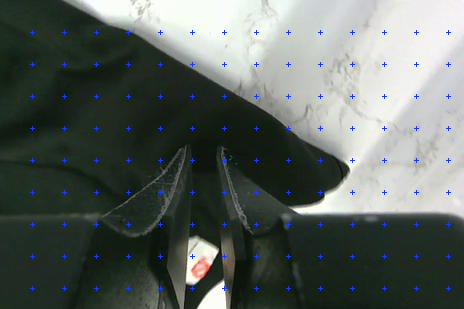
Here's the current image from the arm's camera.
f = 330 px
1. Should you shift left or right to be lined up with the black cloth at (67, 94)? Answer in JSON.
{"result": "left"}
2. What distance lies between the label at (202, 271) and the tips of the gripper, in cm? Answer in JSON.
{"result_cm": 9}
